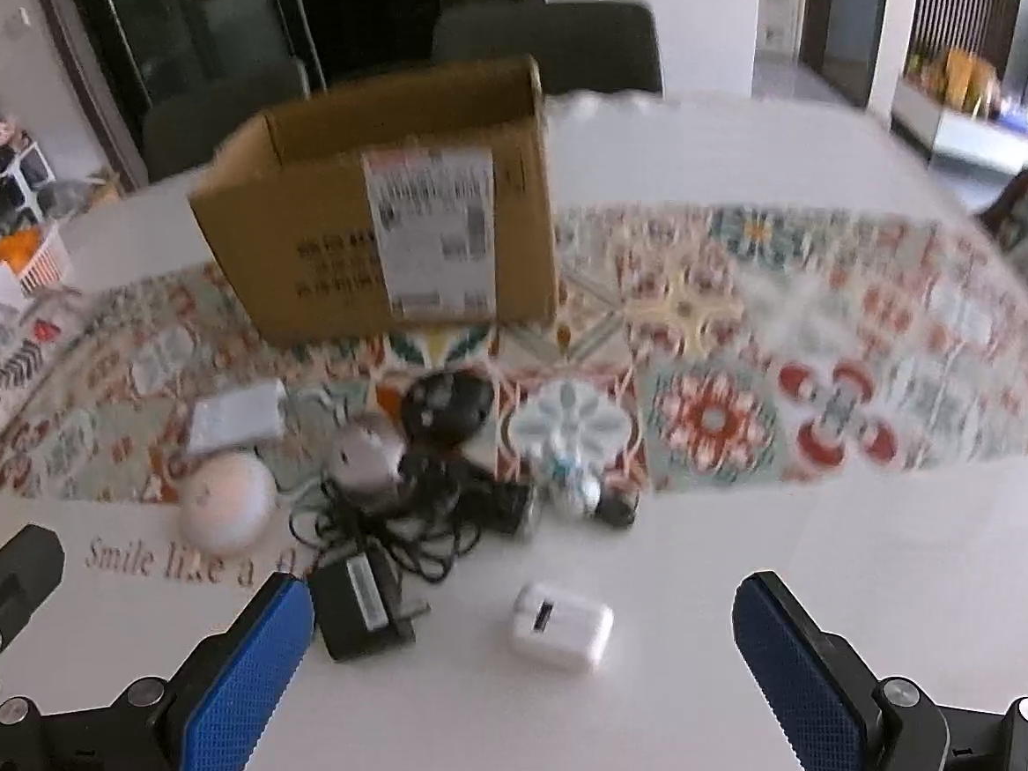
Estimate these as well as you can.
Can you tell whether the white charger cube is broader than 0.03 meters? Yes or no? Yes
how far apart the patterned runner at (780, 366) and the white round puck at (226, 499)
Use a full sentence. Taking depth into account, the patterned runner and the white round puck are 0.371 meters apart.
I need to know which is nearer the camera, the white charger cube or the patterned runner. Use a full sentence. In the depth comparison of the white charger cube and the patterned runner, the closer one is the white charger cube.
